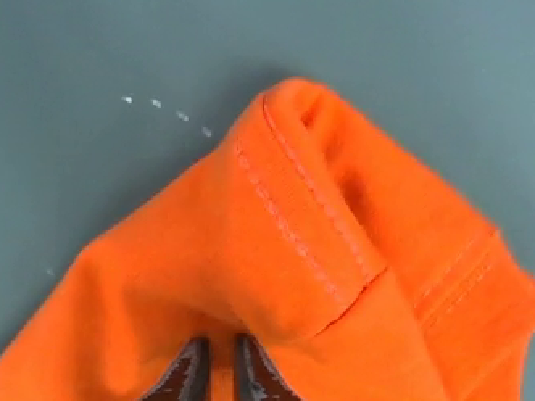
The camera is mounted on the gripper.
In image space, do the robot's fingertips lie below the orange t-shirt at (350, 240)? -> Yes.
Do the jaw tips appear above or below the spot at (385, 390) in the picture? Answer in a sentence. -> The jaw tips appear above the spot at (385, 390) in the picture.
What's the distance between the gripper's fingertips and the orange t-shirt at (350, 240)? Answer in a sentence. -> The distance from the fingertips to the orange t-shirt at (350, 240) is 4.4 cm.
